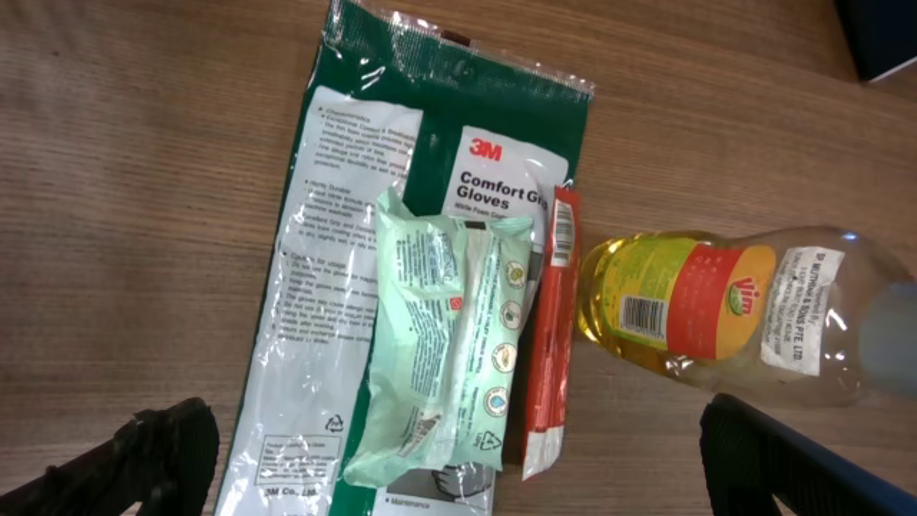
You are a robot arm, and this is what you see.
Q: Whats the length of the slim red packet
[inches] Tell me briefly.
A: It comes to about 5.6 inches.
Q: What's the distance to the pale green wipes pack from the camera position? [inches] Tell me briefly.
A: Maybe 7.6 inches.
Q: What is the depth value of the slim red packet? [inches] Tell me briefly.
A: It's 9.0 inches away.
